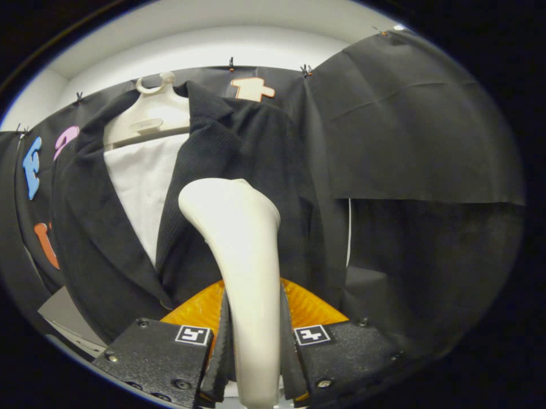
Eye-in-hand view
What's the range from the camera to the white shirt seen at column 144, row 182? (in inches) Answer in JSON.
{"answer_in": 6.6}
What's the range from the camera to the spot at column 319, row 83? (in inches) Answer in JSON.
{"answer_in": 24.7}
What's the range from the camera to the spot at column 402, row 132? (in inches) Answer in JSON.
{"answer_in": 15.4}
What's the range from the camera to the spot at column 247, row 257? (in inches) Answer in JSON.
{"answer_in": 4.4}
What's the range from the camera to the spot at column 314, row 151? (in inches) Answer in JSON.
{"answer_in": 29.9}
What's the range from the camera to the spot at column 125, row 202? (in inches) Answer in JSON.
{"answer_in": 6.2}
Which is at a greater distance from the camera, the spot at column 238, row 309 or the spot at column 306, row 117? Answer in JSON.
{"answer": "spot at column 306, row 117"}
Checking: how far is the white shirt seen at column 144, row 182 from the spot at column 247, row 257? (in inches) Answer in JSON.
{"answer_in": 6.1}
